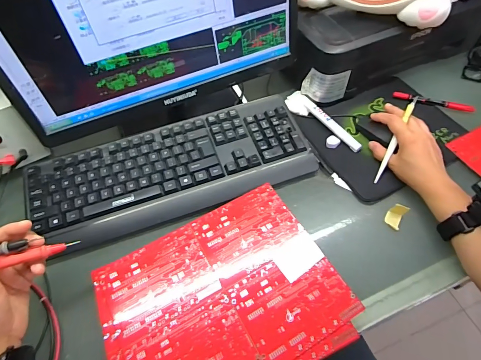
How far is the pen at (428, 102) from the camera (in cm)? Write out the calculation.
Opposite edges: (392, 94), (475, 110)
Real span across the line of sight ~ 15.7 cm
Span in the image = sqrt((475 - 392)**2 + (110 - 94)**2) = 85 px
Focal length ~ 320 px
Distance = focal length * real span / span in the image = 320 * 15.7 / 85 = 59.1 cm
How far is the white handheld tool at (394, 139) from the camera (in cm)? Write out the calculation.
Opposite edges: (415, 96), (374, 183)
Real span across the line of sight ~ 14.9 cm
Span in the image = sqrt((415 - 374)**2 + (183 - 96)**2) = 96 px
Distance = focal length * real span / span in the image = 320 * 14.9 / 96 = 49.7 cm
